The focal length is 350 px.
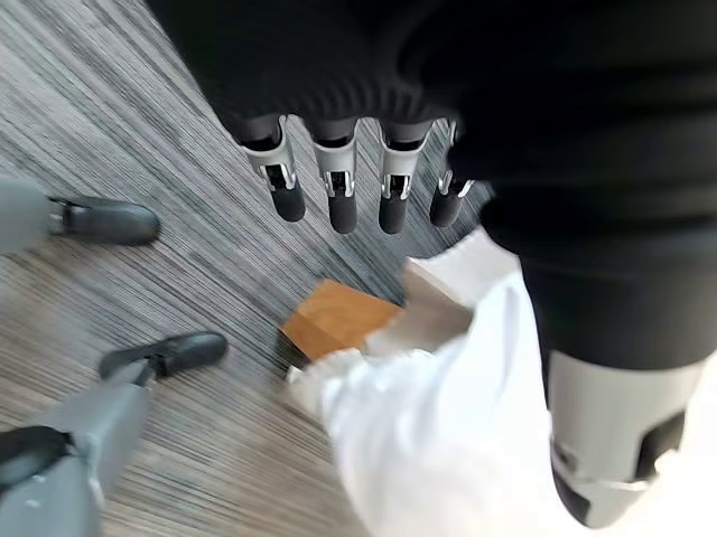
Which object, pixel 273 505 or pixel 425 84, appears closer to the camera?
pixel 425 84

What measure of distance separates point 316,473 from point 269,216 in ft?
1.99

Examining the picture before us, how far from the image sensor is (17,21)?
0.44 meters

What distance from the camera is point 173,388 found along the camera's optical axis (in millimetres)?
618

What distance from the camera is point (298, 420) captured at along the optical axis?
76.8 cm

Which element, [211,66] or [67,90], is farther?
[67,90]

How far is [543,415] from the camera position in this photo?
21.0 centimetres

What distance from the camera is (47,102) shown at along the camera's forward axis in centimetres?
46.8

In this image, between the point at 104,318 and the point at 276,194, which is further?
the point at 104,318

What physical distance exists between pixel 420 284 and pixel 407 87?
34.4cm

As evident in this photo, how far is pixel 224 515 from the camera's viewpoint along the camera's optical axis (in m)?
0.73

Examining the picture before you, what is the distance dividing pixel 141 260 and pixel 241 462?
1.459ft

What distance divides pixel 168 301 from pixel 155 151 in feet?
0.77

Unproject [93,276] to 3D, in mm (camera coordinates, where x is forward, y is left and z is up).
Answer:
(529, 411, 18)

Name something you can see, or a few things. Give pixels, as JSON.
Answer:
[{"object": "white bedding", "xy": [436, 425]}, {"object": "wooden bed leg", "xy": [335, 318]}]

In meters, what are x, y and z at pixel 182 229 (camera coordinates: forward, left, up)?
(0.573, 0.301, 0.096)

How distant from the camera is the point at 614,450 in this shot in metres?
0.07

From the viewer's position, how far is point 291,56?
0.208ft
